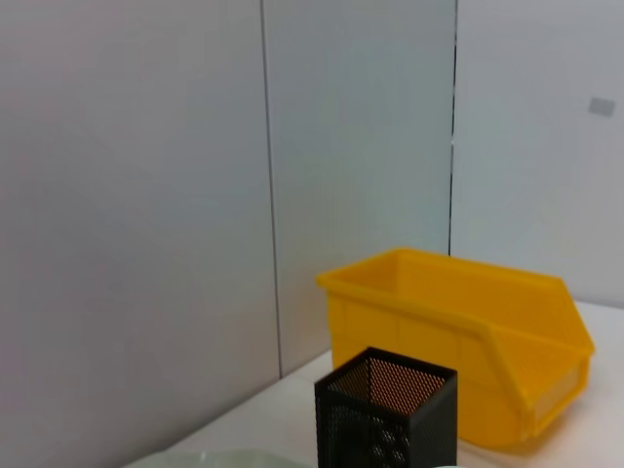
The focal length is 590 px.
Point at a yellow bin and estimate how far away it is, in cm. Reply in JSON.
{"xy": [468, 340], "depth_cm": 47.7}
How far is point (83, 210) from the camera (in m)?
0.438
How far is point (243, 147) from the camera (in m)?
0.555
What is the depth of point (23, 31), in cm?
38.9
